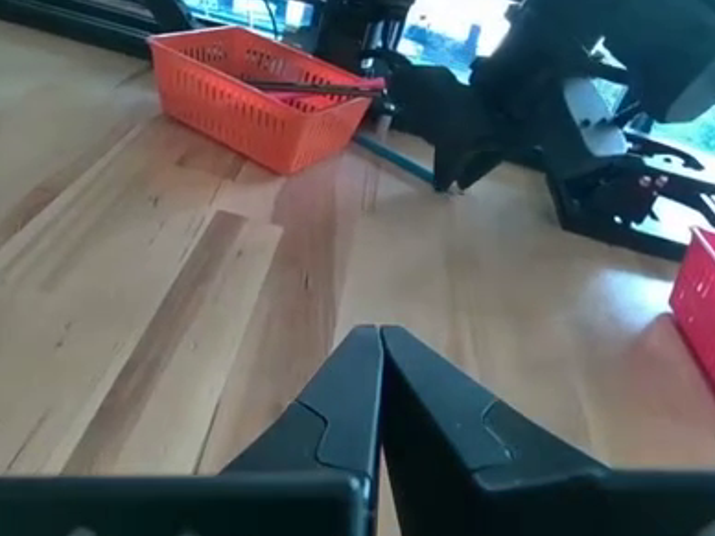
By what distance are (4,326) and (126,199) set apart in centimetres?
12.4

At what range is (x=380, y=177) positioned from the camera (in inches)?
18.68

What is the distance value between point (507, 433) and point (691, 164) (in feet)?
1.73

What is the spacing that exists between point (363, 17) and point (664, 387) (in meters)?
0.38

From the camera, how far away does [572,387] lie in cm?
32.8

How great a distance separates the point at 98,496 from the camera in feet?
0.11

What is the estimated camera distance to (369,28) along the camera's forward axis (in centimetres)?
52.9

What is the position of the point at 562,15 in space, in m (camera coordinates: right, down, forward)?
(0.132, -0.162, 0.384)

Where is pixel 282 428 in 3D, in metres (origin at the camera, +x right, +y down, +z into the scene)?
(-0.009, 0.018, 0.068)

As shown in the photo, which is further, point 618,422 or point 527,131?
point 527,131

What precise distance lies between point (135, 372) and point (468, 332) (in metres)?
0.18

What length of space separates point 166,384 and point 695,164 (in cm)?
46.6

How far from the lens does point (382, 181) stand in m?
0.47

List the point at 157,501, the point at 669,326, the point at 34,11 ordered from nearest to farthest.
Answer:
the point at 157,501 < the point at 669,326 < the point at 34,11

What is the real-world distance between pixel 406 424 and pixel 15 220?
30.3cm

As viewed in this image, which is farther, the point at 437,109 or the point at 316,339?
the point at 437,109

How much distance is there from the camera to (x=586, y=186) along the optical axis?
50.2cm

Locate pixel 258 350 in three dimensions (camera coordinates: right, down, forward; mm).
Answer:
(-48, 39, 287)

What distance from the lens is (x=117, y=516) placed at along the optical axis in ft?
0.12

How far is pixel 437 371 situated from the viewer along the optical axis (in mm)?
86

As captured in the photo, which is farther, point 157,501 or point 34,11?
point 34,11

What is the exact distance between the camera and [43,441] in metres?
0.22

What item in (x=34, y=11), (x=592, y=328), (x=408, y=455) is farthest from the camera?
(x=34, y=11)
